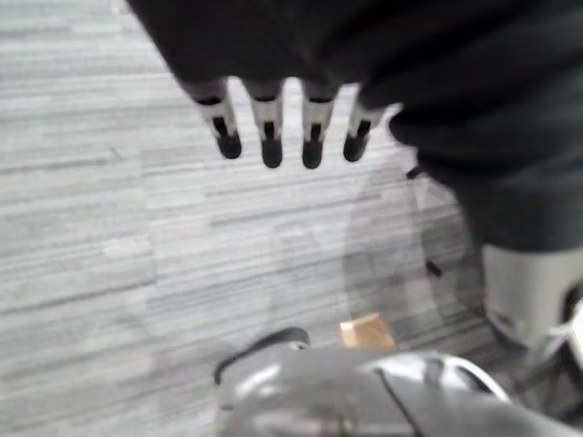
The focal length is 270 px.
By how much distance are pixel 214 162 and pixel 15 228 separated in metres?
0.33

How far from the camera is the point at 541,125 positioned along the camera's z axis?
61mm

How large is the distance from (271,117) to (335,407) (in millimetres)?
141

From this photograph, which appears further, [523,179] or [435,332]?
[435,332]

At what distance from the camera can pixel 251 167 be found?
55.7cm

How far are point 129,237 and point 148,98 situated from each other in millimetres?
276

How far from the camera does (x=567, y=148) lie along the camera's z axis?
0.212 ft

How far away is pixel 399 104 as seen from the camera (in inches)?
2.85

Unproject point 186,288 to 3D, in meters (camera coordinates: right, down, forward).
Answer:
(-0.192, 0.105, 0.469)

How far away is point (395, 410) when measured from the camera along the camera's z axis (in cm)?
12.3

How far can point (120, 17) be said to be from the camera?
0.57m

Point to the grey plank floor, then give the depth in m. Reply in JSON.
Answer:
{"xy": [83, 228], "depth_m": 0.459}

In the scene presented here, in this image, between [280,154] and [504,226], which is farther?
[280,154]

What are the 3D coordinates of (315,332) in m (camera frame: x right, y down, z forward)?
(0.030, 0.191, 0.496)

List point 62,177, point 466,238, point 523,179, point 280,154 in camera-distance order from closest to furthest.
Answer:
point 523,179 → point 280,154 → point 62,177 → point 466,238

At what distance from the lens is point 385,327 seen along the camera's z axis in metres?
0.53

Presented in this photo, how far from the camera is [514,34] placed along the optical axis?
5.1 centimetres

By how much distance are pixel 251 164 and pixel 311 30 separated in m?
0.51
